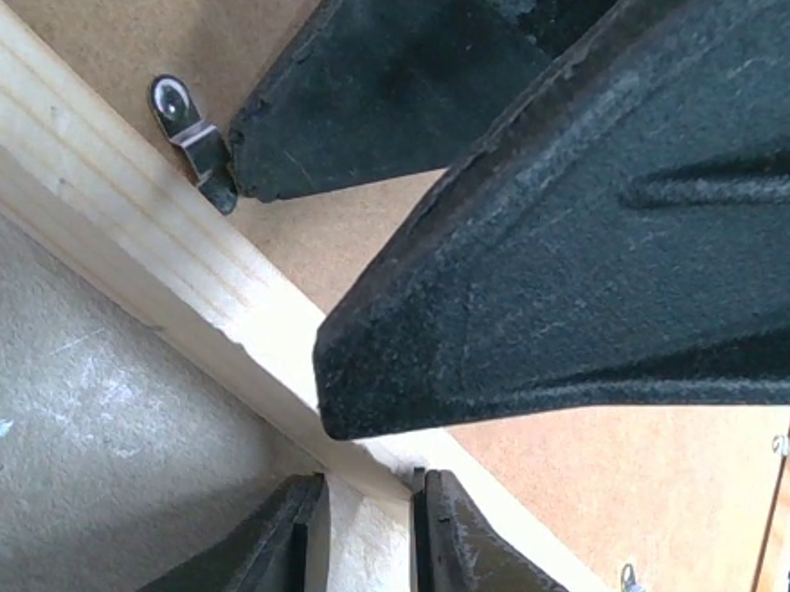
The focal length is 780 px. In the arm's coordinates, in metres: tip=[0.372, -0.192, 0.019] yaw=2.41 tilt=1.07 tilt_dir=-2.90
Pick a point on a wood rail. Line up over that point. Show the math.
Wood rail: pixel (15, 110)
Going straight down, the gripper lands at: (370, 490)
Error right in the image ≈ -0.068 m
Error up in the image ≈ 0.056 m
Image right, in the arm's axes = (cos(yaw), sin(yaw)) = (cos(2.41), sin(2.41)) = (-0.744, 0.668)
Image up, in the arm's axes = (-sin(yaw), cos(yaw)) = (-0.668, -0.744)
Move = error right × image right + error up × image up = -0.068 × (-0.744, 0.668) + 0.056 × (-0.668, -0.744) = (0.013, -0.087) m
Target = tip + move = (0.372, -0.192) + (0.013, -0.087) = (0.385, -0.279) m
Length of the move = √(0.013² + (-0.087)²) = 0.088 m
Lined up already (within 0.02 m)? 0.088 ≥ 0.02, so no
